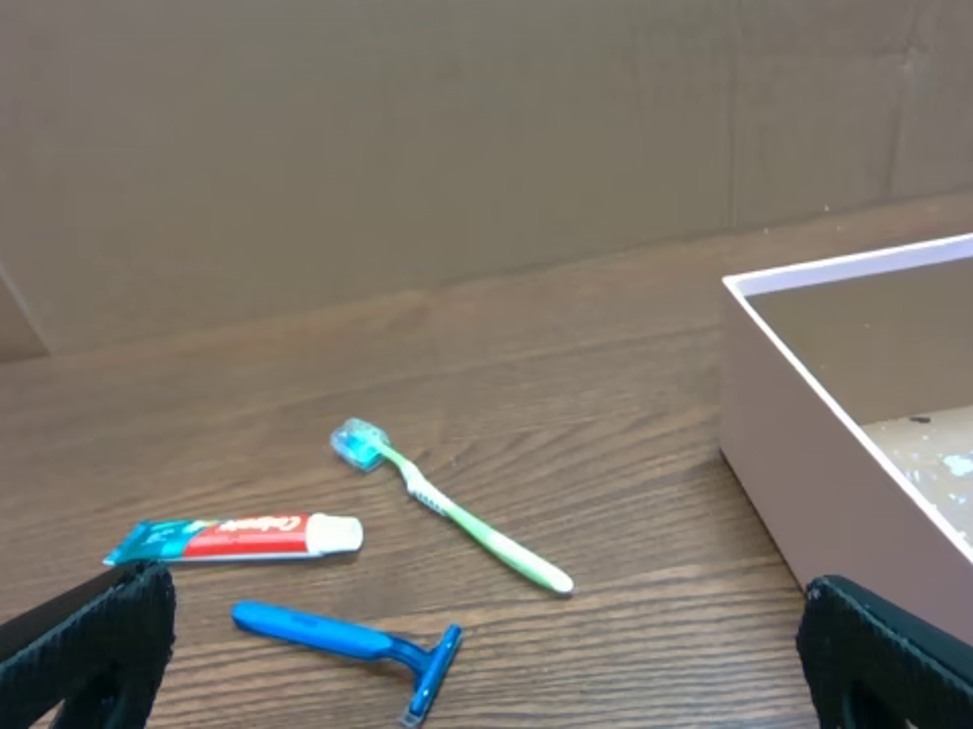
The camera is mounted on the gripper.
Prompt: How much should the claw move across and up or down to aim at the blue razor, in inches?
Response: 2.9 inches left / 6.2 inches down

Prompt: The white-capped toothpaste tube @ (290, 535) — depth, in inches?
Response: 13.3 inches

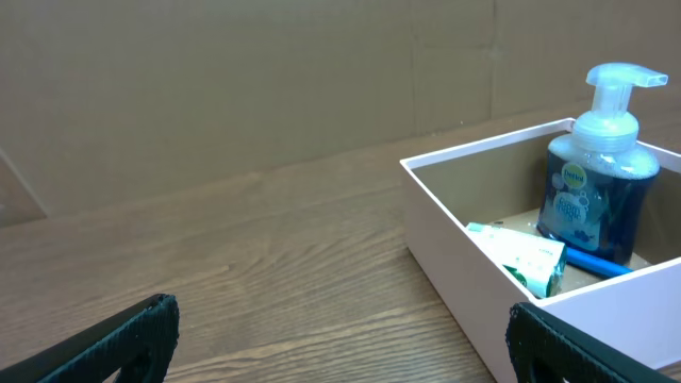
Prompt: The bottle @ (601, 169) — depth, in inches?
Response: 10.7 inches

